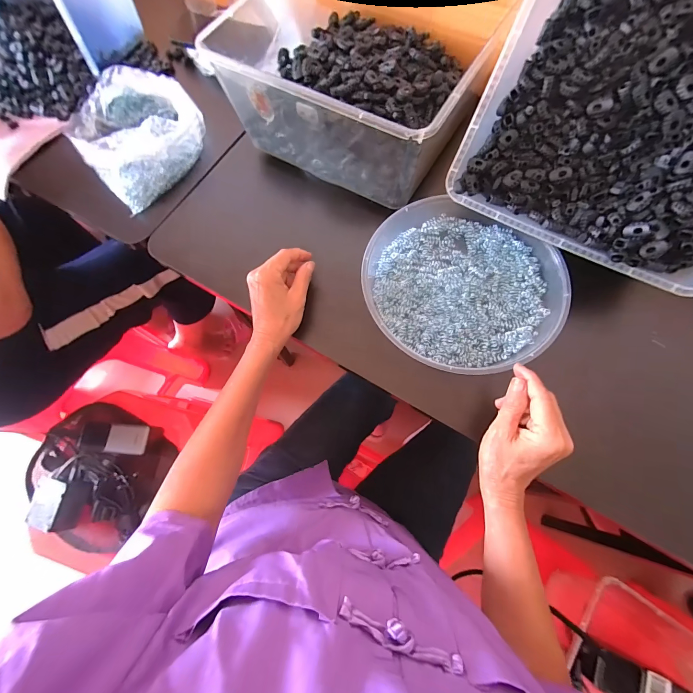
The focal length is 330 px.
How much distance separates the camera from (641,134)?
0.347 metres

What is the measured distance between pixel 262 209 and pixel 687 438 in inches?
27.50

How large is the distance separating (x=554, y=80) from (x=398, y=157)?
0.587 ft

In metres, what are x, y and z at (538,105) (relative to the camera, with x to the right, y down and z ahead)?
(0.215, -0.270, 0.369)

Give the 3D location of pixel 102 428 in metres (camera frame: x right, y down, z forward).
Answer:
(-0.454, 0.152, 0.612)

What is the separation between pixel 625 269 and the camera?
0.360 m

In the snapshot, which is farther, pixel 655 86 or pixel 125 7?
pixel 125 7

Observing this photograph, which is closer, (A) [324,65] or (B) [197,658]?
(B) [197,658]

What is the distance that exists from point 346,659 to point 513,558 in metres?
0.208

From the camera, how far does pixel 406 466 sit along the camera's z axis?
585 mm

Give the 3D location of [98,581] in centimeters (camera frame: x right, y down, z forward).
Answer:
(-15.1, 14.4, 20.1)

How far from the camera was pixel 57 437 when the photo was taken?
25.68 inches

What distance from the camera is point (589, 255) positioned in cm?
36.7

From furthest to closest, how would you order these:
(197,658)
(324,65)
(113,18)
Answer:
1. (113,18)
2. (324,65)
3. (197,658)

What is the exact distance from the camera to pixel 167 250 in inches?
19.29

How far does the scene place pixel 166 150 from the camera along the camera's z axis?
47.7 centimetres

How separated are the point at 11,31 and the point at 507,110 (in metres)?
0.835

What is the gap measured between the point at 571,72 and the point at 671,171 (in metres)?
0.148

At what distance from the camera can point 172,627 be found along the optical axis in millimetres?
196

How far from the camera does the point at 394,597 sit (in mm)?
240

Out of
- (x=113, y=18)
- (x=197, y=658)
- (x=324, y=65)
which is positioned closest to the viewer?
(x=197, y=658)

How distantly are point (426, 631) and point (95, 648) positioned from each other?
18.8 cm

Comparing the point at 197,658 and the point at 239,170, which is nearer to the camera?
the point at 197,658
